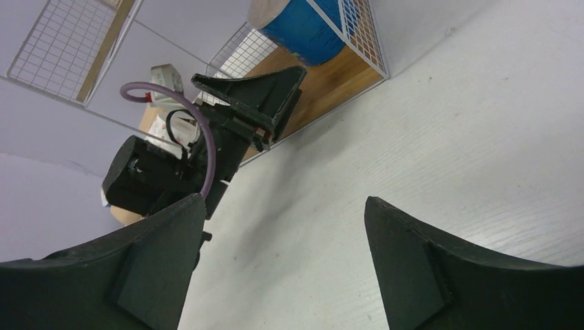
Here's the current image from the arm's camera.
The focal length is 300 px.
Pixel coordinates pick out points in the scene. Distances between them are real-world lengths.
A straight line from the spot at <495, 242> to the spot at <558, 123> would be 9.7 cm long.
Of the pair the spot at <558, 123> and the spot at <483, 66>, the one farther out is the spot at <483, 66>.
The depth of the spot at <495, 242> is 22.0 cm.
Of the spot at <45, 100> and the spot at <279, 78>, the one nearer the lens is the spot at <279, 78>.
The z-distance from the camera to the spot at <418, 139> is 29.0 cm.
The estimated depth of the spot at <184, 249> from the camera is 12.0 cm.
